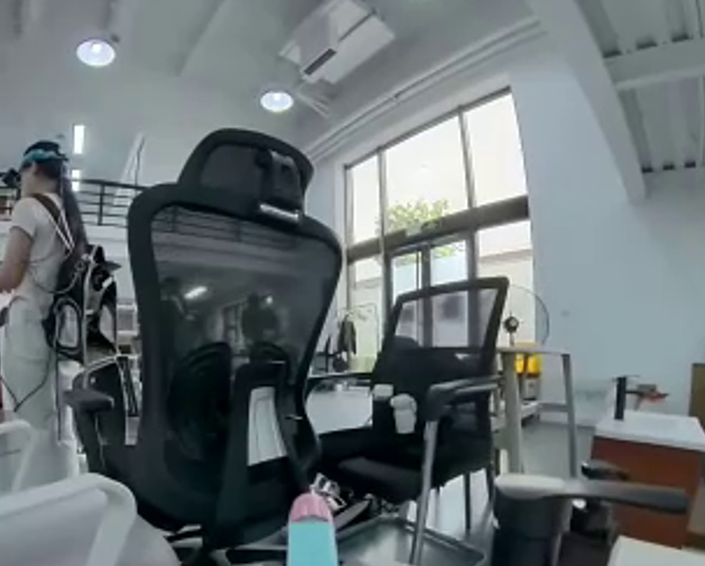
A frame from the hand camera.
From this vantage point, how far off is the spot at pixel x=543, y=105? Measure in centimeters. Approximately 385.3 cm.
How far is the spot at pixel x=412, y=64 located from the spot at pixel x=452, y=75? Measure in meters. About 0.511 m apart.
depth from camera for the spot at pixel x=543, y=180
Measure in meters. Roughly 3.831 m from the viewpoint.
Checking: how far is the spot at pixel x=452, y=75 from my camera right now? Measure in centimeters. Approximately 440.9 cm.
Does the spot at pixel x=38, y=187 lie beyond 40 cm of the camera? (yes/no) Yes
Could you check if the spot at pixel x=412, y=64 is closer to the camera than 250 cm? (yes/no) No
